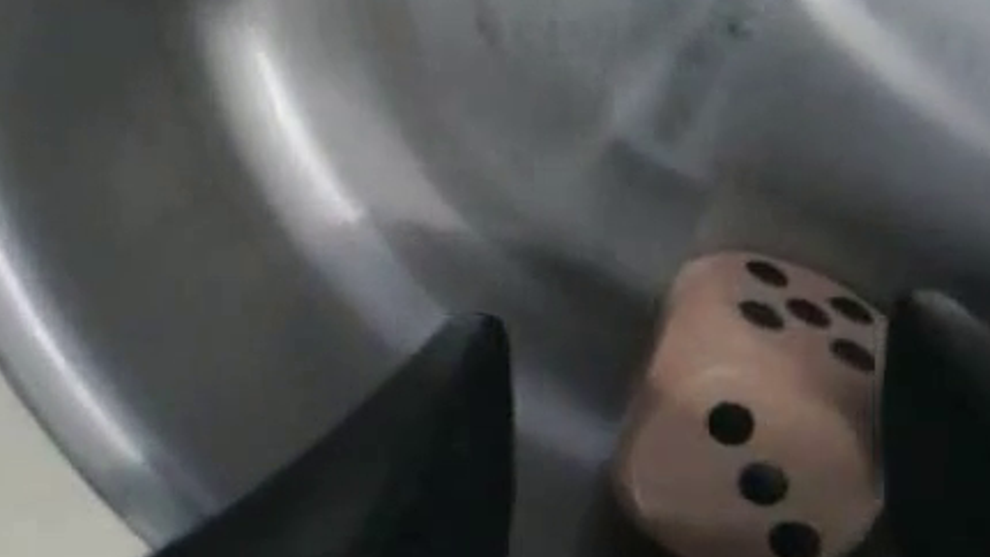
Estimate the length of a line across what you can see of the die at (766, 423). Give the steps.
True size ≈ 2.6 cm
Edge pixels: (644, 383), (875, 460)
Size in the image = sqrt((875 - 644)^2 + (460 - 383)^2) = 243 px
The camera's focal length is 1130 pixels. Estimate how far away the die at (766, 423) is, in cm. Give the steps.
Depth = focal length * true size / size in the image = 1130 * 2.6 / 243 = 12.1 cm
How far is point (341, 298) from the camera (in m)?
0.153
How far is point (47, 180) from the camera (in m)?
0.125
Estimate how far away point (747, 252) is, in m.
0.152
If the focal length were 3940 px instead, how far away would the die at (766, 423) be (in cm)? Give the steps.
Depth = focal length * true size / size in the image = 3940 * 2.6 / 243 = 42.2 cm
